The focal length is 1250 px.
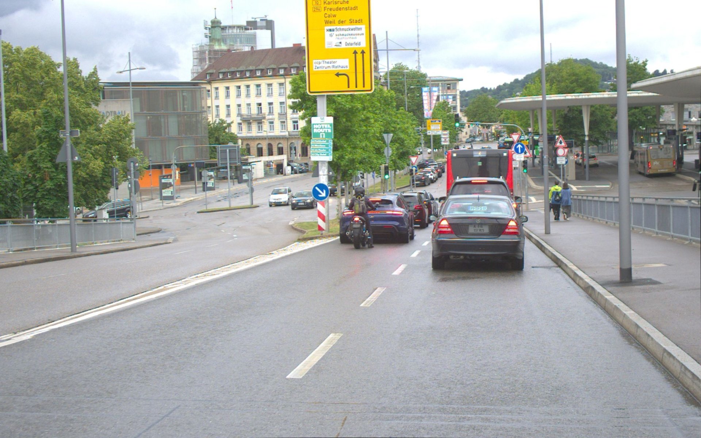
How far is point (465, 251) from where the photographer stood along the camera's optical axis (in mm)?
22276

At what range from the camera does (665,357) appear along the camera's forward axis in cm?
1103

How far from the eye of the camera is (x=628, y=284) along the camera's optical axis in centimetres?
1706

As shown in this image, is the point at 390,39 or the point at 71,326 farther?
the point at 390,39

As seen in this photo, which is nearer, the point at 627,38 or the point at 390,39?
the point at 627,38

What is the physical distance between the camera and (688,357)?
1020 centimetres

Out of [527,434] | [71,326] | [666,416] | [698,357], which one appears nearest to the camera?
[527,434]

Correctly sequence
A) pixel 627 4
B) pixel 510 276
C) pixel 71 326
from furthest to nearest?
pixel 510 276 > pixel 627 4 > pixel 71 326

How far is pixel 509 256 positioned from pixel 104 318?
32.1ft

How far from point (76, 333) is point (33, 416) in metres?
4.70

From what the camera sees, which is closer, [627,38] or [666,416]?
[666,416]

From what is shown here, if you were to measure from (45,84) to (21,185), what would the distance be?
36054 millimetres

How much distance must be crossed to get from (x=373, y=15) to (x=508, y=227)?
22.0 meters

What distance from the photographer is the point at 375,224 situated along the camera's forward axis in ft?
106

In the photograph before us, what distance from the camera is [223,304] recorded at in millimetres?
15919

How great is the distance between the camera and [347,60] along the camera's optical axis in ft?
141

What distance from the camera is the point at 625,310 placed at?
1452 centimetres

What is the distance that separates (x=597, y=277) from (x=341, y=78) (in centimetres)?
2499

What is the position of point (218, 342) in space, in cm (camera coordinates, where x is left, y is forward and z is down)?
(127, 1224, 125)

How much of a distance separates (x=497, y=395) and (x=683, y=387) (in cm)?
172

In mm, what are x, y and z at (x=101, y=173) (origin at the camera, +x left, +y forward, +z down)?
(14359, 72734, -2372)

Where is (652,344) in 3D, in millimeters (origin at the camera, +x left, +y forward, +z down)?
(-2898, 11894, 1222)

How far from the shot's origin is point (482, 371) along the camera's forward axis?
1028 centimetres
